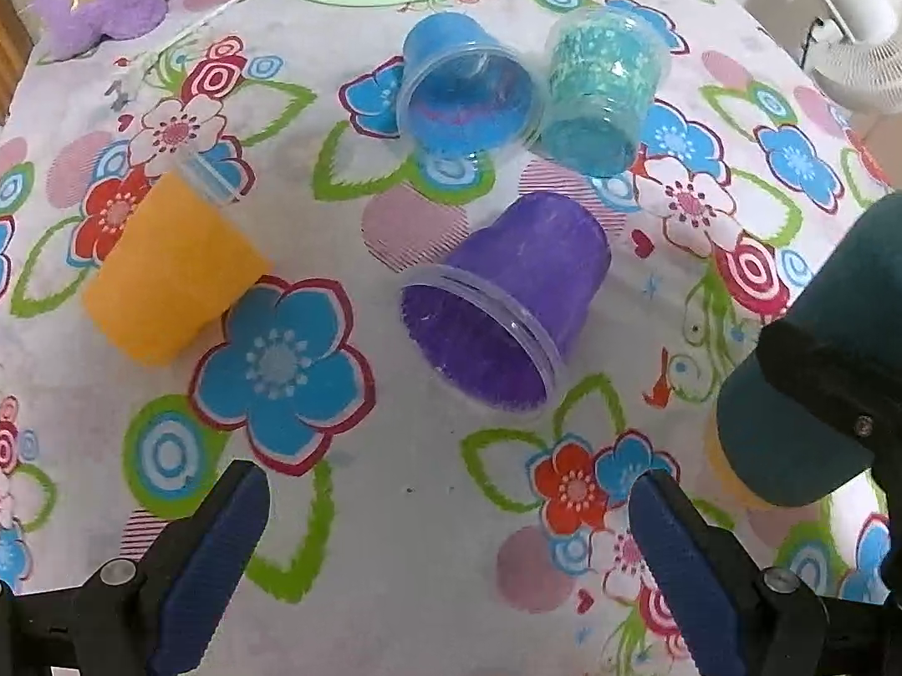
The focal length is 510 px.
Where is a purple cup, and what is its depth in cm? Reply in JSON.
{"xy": [498, 316], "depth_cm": 15.9}
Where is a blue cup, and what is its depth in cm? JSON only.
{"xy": [471, 98], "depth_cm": 27.9}
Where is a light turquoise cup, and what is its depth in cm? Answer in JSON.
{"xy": [609, 63], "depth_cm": 23.5}
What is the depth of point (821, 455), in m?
0.113
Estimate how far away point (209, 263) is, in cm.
18.9
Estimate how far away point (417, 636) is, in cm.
18.1
